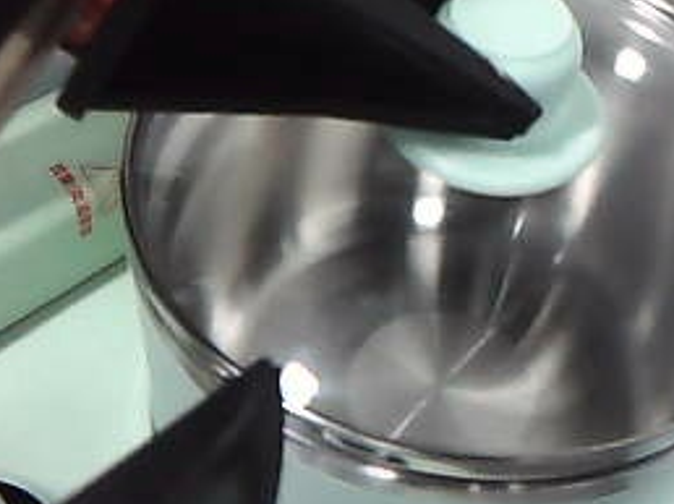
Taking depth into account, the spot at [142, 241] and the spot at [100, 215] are 9.0 cm apart.
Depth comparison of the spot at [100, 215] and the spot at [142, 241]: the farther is the spot at [100, 215].
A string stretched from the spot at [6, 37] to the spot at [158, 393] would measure 11.3 cm.
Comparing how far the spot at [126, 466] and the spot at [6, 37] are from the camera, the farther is the spot at [6, 37].
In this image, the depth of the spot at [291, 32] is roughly 20.7 cm.
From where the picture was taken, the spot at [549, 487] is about 22.4 cm away.
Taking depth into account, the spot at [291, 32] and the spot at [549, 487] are 9.7 cm apart.
